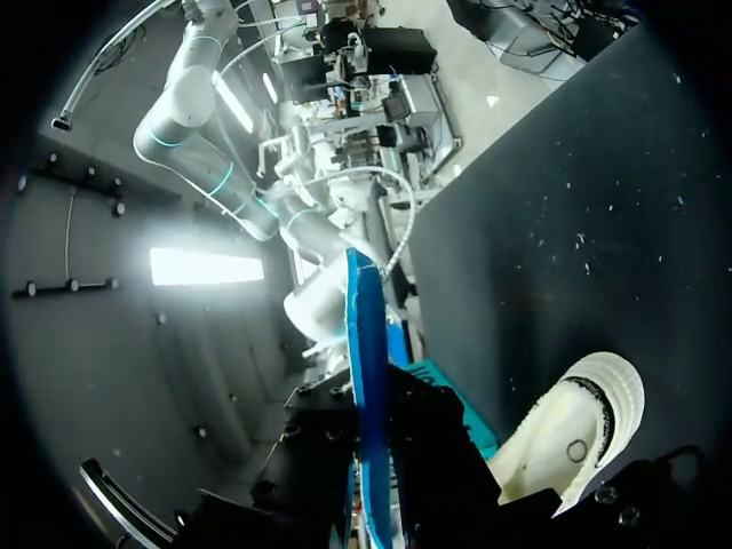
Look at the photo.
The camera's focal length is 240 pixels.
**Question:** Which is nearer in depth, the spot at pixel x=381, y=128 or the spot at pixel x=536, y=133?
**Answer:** The spot at pixel x=536, y=133 is the nearer one.

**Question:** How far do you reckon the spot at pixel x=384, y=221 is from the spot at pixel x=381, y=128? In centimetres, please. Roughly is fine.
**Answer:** Straight line: 134 cm.

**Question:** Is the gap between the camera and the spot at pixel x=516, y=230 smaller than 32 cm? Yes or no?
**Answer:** Yes

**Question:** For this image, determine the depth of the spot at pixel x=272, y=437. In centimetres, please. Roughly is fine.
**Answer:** The spot at pixel x=272, y=437 sits about 332 cm away.

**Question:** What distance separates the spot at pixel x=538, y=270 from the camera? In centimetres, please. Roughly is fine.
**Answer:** It's 18 cm away.

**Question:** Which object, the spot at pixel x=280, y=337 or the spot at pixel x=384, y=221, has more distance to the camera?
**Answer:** Probably the spot at pixel x=280, y=337.

